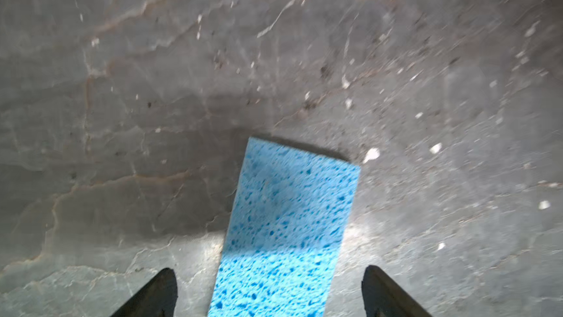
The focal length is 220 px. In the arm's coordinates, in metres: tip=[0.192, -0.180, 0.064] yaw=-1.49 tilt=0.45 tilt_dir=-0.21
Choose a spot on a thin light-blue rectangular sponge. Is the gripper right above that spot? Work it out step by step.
Thin light-blue rectangular sponge: at (295, 190)
Where the gripper would land: (260, 243)
Gap right in the image ≈ 0.022 m
Gap up in the image ≈ 0.031 m
Image right, in the arm's axes = (cos(yaw), sin(yaw)) = (cos(-1.49), sin(-1.49)) = (0.081, -0.997)
Image up, in the arm's axes = (-sin(yaw), cos(yaw)) = (0.997, 0.081)
Move = gap right × image right + gap up × image up = 0.022 × (0.081, -0.997) + 0.031 × (0.997, 0.081) = (0.033, -0.019) m
Target = tip + move = (0.192, -0.180) + (0.033, -0.019) = (0.225, -0.199) m
Distance to move = √(0.033² + (-0.019)²) = 0.038 m
Lined up (within 0.02 m)? 0.038 ≥ 0.02, so no
